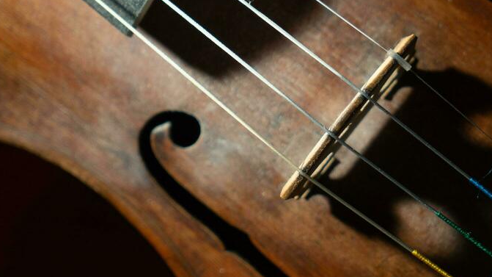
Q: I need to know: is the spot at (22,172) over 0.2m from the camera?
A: Yes.
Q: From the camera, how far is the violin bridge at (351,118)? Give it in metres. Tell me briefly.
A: In this image, the depth of the violin bridge at (351,118) is roughly 0.199m.
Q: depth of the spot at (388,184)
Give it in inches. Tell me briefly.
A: The spot at (388,184) has a depth from the camera of 8.2in.
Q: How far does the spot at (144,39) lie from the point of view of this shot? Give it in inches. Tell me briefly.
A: The camera is separated from the spot at (144,39) by 8.4in.
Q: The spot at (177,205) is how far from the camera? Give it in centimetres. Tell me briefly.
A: The distance between the lens and the spot at (177,205) is 21.9cm.
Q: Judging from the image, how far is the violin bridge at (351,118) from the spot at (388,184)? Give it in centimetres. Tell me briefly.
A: Measured point to point, the violin bridge at (351,118) and the spot at (388,184) are 1.8cm apart.
